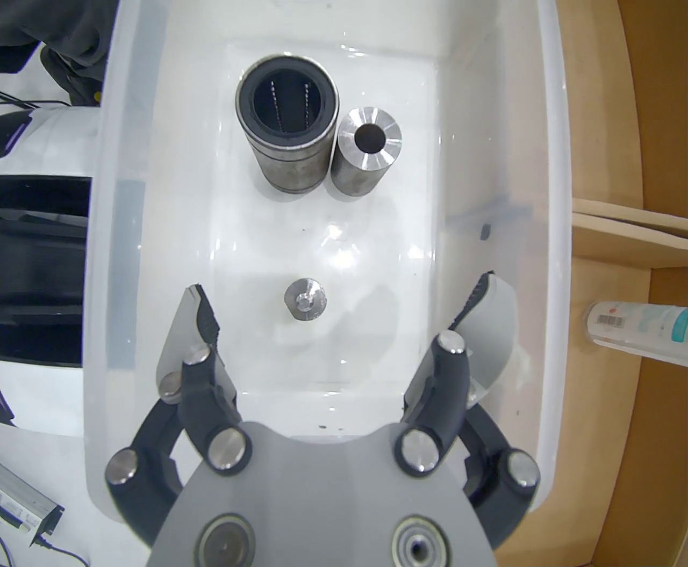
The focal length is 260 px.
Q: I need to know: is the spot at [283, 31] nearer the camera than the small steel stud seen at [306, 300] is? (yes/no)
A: No
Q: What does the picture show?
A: A two-fingered gripper reaches over a whitish plastic bin holding three cylindrical metal parts, one of them lined in black.
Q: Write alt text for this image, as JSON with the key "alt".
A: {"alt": "Open gripper above a pale plastic bin with three metal cylindrical parts inside"}
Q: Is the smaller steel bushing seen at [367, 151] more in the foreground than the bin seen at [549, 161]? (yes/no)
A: No
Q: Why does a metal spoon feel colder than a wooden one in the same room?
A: Metal conducts heat away from your hand faster than wood does.
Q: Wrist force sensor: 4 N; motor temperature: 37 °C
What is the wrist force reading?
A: 4 N
